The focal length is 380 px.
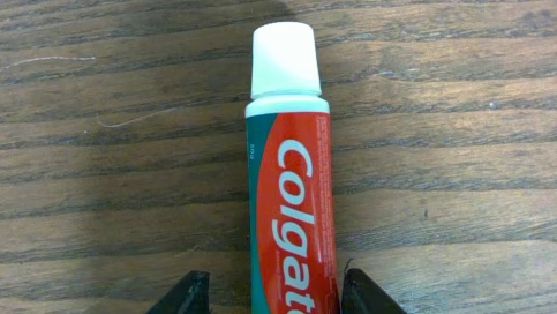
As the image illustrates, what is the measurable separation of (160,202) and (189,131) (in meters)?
0.023

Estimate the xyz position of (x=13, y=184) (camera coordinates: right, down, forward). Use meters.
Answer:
(-0.081, 0.008, 0.110)

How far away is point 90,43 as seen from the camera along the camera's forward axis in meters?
0.114

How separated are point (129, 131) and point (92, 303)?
2.05 inches

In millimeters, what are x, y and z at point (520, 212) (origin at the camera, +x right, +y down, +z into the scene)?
(73, 17, 114)

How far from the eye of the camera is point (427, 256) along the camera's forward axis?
0.112 meters

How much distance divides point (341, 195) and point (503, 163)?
0.165ft

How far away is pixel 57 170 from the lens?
4.37 inches

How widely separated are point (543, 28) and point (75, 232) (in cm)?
15.7

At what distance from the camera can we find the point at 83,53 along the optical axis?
4.48 inches

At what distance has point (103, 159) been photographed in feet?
0.366

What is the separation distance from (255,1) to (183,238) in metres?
0.076

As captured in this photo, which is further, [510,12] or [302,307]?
[510,12]

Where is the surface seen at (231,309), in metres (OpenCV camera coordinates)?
(-0.014, 0.045, 0.109)

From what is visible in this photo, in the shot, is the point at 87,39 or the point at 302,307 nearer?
the point at 302,307

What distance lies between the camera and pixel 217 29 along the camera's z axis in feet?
0.379

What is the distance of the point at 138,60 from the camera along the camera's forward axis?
114 mm

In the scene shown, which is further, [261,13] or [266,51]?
[261,13]

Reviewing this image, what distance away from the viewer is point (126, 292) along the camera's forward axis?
0.357ft

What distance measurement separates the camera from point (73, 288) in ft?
0.356
